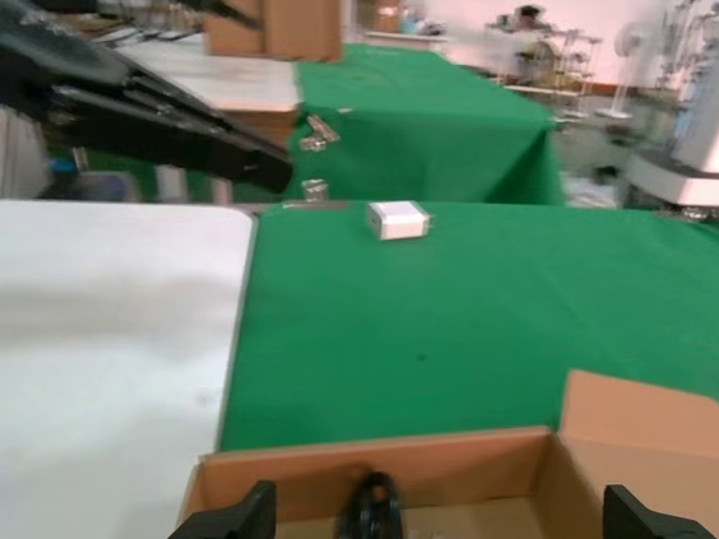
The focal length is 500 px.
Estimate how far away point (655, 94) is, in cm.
566.3
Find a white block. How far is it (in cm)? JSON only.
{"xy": [395, 221], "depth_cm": 55.1}
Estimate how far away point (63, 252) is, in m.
0.463
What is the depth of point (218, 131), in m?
0.276
